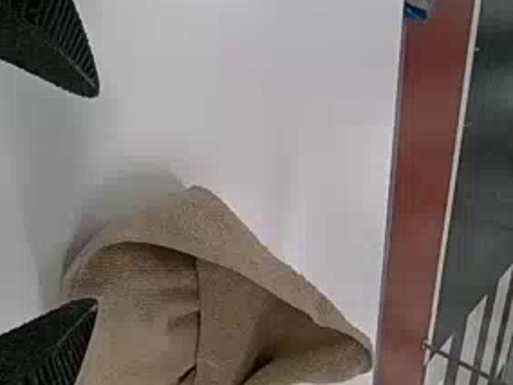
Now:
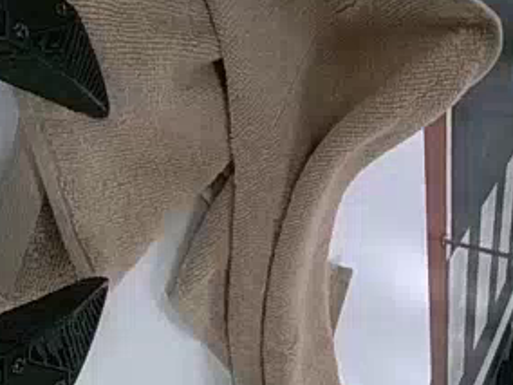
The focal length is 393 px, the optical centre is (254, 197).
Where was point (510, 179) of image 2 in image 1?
[501, 293]
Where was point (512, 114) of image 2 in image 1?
[511, 228]
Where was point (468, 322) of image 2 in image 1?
out of view
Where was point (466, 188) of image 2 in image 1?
[455, 295]
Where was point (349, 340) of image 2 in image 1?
out of view
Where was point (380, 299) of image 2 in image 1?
out of view
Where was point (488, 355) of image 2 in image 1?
out of view
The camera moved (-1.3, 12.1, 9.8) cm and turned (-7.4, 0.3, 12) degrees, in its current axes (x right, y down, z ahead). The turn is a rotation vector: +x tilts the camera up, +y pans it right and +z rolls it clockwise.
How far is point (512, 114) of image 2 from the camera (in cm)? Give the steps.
Match in image 1: (511, 228)
Lens distortion: small
With the camera's turn undone = (511, 228) rotated by (7.4, -0.3, -12) degrees = (505, 123)
Parallax in y = 123 - 114 = 9 px, too small to triangulate
Depth ≈ 448.5 cm
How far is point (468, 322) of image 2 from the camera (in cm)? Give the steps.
Match in image 1: out of view, so can't triangulate
Depth ≈ 462.8 cm
